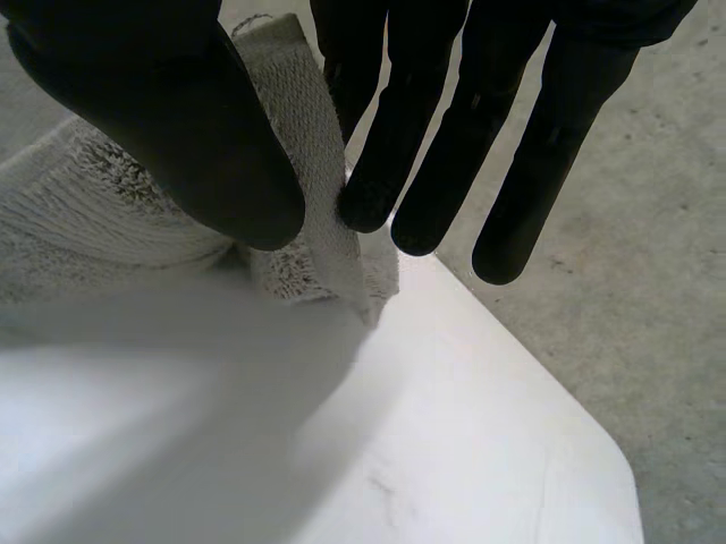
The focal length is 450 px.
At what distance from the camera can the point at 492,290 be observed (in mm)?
605

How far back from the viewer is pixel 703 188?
1.569 feet

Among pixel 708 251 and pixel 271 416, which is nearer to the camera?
pixel 271 416

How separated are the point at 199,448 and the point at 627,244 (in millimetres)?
509

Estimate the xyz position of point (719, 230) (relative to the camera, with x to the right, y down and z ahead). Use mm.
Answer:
(391, -41, 479)

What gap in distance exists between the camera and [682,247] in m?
0.498

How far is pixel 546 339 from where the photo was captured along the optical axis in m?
0.585

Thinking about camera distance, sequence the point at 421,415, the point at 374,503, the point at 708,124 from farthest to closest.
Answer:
the point at 708,124 → the point at 421,415 → the point at 374,503

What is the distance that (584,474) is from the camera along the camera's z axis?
443mm

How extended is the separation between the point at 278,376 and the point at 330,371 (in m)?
0.046

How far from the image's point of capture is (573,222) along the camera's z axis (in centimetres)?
54.4

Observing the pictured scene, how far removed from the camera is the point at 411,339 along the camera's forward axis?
42.7 centimetres

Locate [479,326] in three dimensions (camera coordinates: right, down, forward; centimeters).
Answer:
(14.7, 7.2, 54.7)

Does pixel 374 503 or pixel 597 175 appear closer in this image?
pixel 374 503

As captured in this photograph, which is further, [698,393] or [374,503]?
[698,393]

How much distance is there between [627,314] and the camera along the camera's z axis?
1.760ft

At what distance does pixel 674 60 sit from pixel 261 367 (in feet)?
1.699

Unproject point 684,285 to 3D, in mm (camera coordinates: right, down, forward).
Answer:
(371, 19, 504)

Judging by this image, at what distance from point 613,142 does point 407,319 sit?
1.035 ft

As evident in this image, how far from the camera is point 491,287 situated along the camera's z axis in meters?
0.605

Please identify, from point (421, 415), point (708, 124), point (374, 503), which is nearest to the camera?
point (374, 503)

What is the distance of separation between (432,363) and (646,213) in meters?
0.313

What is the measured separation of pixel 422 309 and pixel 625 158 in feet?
0.954
